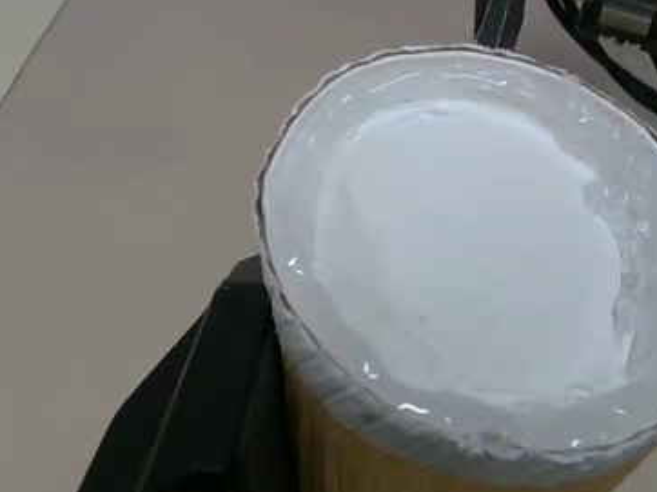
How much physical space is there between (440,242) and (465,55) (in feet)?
0.09

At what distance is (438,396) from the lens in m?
0.06

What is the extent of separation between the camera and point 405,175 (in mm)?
75

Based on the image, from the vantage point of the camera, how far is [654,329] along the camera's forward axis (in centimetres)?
6.6

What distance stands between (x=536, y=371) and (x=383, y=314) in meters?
0.01

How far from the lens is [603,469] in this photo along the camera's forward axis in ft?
0.20

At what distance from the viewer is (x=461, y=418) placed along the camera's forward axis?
2.36 inches

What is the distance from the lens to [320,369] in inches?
2.54

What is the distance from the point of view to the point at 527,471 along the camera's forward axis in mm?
60

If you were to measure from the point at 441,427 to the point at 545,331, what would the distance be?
0.048ft

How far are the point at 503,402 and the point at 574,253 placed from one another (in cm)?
1.9

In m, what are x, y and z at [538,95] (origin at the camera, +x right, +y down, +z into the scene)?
(0.024, -0.018, 0.081)

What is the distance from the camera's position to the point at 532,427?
6.0 centimetres

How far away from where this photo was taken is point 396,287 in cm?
6.7

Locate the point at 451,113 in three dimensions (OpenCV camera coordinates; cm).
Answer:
(1.4, -1.5, 8.0)

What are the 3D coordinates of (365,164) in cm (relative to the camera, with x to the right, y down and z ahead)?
(0.4, -0.9, 7.5)

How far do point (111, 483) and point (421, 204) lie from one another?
3.8 cm
